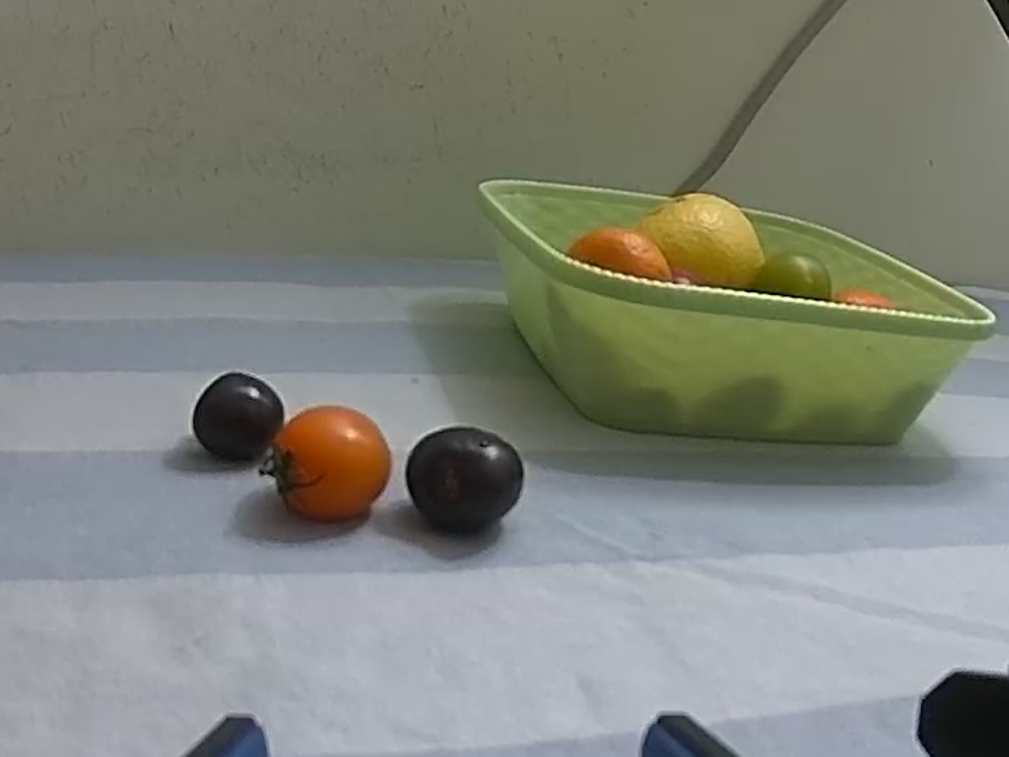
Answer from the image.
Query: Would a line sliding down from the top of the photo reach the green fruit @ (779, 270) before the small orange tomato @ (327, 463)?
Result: yes
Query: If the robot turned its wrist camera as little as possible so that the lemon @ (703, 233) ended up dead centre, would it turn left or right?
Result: right
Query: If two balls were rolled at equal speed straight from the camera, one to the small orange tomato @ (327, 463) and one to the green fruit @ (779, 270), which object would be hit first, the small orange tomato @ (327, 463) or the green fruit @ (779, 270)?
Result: the small orange tomato
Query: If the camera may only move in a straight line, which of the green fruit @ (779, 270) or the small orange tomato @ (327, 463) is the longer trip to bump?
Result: the green fruit
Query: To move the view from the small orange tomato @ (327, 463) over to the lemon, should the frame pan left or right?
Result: right
